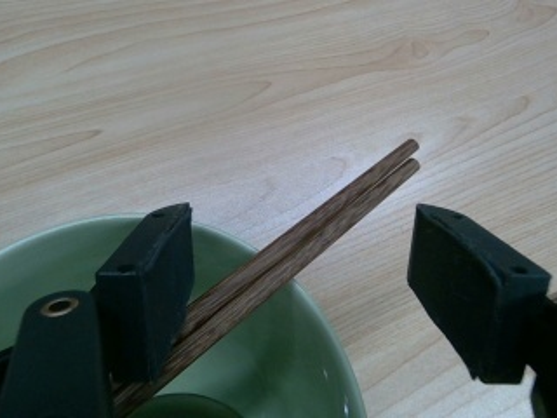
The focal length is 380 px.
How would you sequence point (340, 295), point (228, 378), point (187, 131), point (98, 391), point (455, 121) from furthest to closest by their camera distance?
1. point (455, 121)
2. point (187, 131)
3. point (340, 295)
4. point (228, 378)
5. point (98, 391)

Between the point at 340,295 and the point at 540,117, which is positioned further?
the point at 540,117

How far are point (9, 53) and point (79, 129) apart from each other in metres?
0.069

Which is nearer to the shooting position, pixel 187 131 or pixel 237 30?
pixel 187 131

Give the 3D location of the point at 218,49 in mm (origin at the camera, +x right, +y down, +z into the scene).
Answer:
(-37, -97, 228)

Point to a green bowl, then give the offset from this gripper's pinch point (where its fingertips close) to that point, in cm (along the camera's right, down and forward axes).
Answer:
(291, 354), offset (-0.2, 3.6, -0.1)

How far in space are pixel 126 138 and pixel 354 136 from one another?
123 millimetres

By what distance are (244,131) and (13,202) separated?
11.8cm

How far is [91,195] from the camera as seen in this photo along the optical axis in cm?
17.9

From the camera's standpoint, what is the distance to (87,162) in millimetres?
186

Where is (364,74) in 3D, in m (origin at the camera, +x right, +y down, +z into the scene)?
(0.053, -0.083, 0.234)

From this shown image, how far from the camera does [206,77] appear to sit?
218 mm

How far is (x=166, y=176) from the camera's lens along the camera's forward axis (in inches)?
7.41

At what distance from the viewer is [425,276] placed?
9.5 centimetres

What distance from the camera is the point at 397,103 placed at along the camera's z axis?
0.227m

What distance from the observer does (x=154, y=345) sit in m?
0.070

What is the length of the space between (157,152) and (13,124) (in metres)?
0.076

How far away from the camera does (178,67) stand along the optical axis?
218mm
